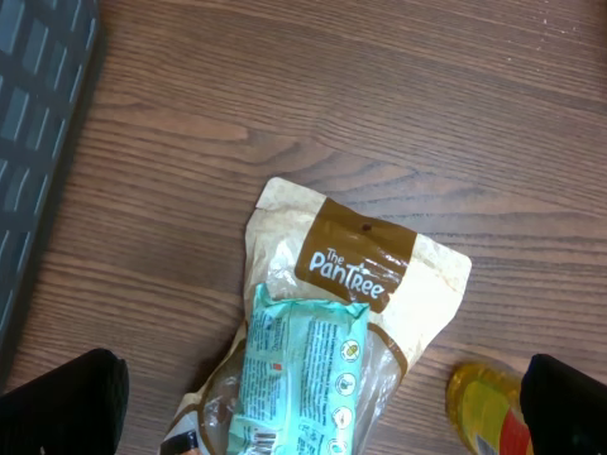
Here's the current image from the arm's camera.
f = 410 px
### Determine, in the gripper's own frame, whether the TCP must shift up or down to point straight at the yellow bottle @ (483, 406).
Down.

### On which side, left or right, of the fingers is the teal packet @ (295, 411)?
Left.

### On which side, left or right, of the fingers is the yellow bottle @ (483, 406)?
Right.

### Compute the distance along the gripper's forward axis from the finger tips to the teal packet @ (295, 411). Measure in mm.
Roughly 100 millimeters.

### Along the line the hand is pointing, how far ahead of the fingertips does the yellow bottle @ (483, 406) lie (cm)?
Roughly 11.0 centimeters.

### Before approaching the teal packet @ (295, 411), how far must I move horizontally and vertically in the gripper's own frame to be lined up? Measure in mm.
13 millimeters left and 133 millimeters down.

